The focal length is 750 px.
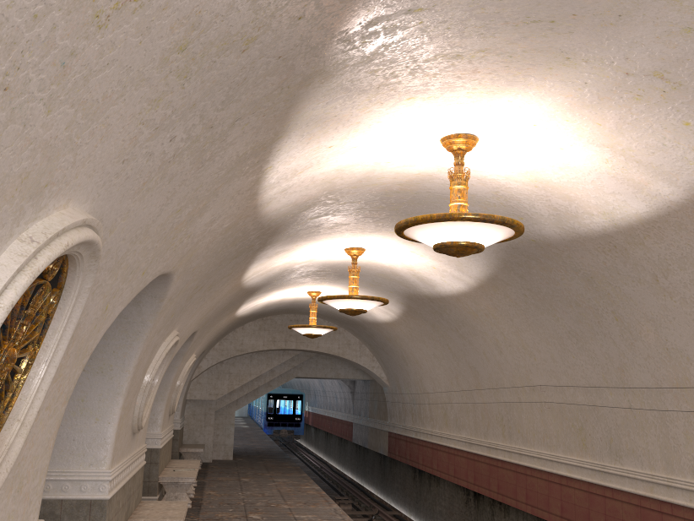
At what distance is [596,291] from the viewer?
7920mm

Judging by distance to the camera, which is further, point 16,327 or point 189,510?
point 189,510

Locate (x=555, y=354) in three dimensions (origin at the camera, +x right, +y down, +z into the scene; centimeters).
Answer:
(273, 122, 972)

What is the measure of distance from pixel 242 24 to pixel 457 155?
3.38m

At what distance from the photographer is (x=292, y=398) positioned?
3997 cm

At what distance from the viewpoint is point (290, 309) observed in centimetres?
1872

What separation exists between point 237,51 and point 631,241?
15.9 ft

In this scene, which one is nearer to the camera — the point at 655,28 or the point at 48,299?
the point at 48,299

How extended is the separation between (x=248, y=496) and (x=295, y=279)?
14.1 ft

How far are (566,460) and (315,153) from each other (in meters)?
6.50

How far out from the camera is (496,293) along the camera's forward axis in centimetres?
1012

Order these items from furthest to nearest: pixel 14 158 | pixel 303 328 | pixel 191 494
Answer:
pixel 303 328 > pixel 191 494 > pixel 14 158

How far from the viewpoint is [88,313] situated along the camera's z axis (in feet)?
13.0

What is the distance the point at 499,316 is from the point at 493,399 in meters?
2.44

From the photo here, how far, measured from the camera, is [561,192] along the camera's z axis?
6.65 metres

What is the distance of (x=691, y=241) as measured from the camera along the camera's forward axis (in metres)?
6.07

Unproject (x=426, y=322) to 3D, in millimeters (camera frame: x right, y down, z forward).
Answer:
(1477, 1140, 13820)

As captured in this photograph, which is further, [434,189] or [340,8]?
[434,189]

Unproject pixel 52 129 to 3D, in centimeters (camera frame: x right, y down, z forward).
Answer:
(-85, -38, 218)

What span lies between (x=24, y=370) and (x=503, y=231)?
363cm

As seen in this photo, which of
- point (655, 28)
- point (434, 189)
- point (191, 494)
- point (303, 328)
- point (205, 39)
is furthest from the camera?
point (303, 328)

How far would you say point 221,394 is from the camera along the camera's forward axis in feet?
66.2

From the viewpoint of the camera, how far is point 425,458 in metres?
16.8
